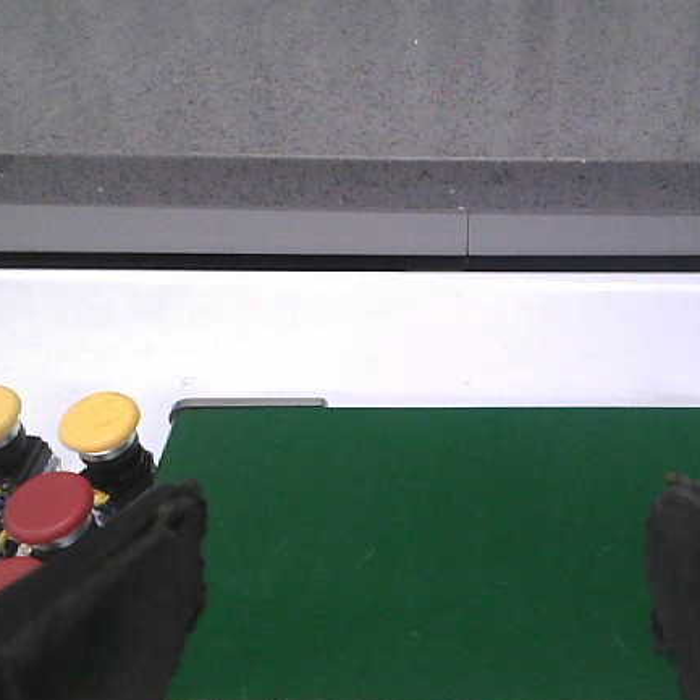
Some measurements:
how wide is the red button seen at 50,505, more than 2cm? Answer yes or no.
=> yes
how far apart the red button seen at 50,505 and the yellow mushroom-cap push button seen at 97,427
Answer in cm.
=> 4.7
